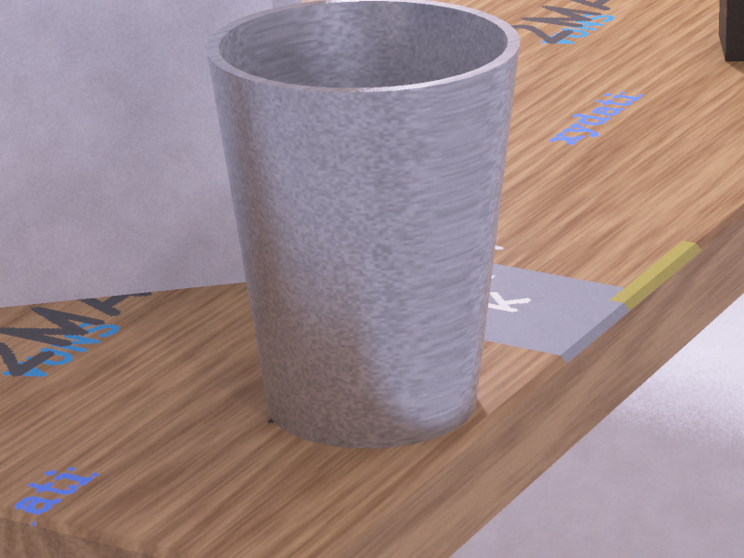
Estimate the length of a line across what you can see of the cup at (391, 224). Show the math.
Actual size ≈ 6.4 cm
Endpoints: (236, 224), (498, 224)
Apparent size = 498 - 236 = 262 px
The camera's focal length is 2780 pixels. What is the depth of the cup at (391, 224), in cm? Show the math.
Distance from the camera = focal length × actual size / apparent size = 2780 × 6.4 / 262 = 67.9 cm
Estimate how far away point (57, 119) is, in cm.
76.0
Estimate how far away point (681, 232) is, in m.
0.819
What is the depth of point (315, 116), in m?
0.645
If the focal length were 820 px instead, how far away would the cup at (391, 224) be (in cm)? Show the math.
Distance from the camera = focal length × actual size / apparent size = 820 × 6.4 / 262 = 20.0 cm
